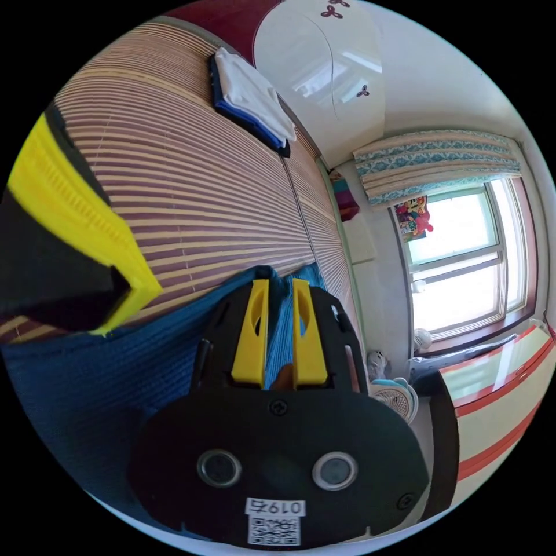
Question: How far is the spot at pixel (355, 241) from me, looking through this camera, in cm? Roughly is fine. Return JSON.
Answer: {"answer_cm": 223}

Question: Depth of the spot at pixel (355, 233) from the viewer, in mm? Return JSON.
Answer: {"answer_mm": 2216}

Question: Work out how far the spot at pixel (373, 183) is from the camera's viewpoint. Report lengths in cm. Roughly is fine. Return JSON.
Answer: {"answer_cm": 185}

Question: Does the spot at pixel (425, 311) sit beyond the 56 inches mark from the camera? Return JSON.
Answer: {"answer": true}

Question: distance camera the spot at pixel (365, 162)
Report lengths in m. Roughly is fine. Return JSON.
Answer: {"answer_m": 1.86}

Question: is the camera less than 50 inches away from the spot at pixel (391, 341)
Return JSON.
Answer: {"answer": false}

